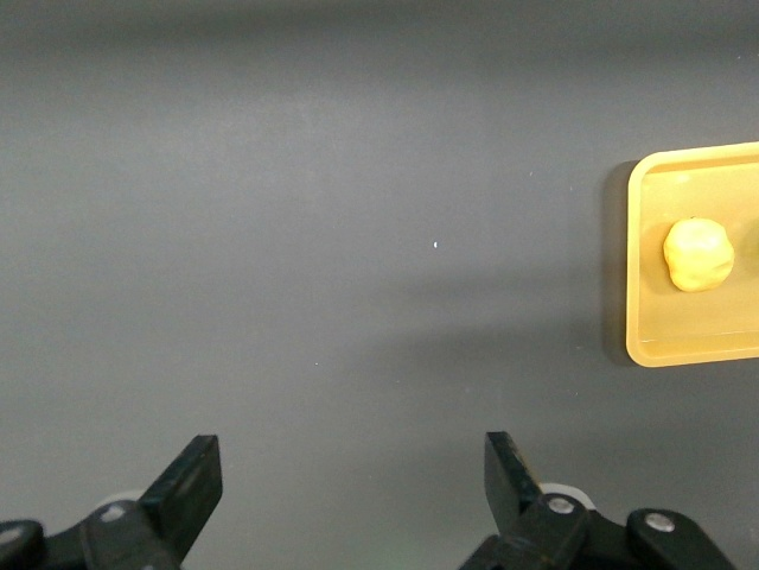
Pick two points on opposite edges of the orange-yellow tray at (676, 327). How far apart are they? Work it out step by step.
True size ~ 26.4 cm
Edge pixels: (692, 150), (692, 362)
Apparent size = 362 - 150 = 212 px
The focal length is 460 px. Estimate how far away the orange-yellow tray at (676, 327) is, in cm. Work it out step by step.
Depth = focal length * true size / apparent size = 460 * 26.4 / 212 = 57.3 cm
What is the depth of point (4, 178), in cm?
55.7
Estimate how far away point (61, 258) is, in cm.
57.6
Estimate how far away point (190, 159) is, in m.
0.55
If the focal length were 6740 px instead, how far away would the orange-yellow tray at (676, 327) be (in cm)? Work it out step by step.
Depth = focal length * true size / apparent size = 6740 * 26.4 / 212 = 839.3 cm
